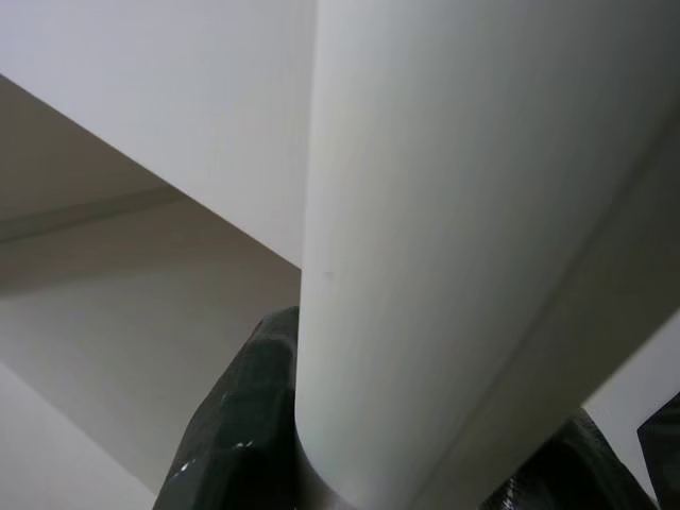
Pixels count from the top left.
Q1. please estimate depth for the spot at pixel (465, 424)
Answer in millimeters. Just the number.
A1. 65

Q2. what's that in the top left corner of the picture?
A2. a flat white panel or surface

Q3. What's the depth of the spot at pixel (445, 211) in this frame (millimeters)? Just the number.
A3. 54

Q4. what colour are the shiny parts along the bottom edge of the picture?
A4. they're black.

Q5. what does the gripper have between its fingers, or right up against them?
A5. a smooth white rounded piece

